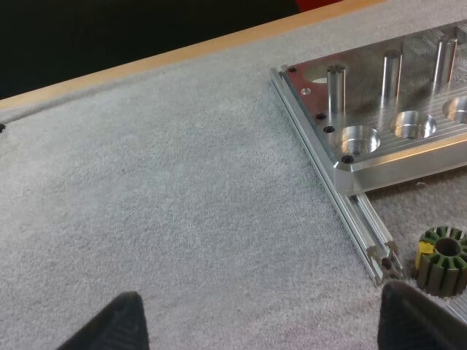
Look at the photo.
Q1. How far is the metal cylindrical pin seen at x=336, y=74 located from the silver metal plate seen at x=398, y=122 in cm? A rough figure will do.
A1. 7 centimeters.

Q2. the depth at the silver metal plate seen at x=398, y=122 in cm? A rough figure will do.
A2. 40 centimeters.

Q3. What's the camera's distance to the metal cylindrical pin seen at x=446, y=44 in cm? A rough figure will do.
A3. 41 centimeters.

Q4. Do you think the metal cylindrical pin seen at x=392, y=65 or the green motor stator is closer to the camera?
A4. The green motor stator.

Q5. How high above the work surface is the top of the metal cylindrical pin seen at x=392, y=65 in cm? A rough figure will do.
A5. 10 centimeters.

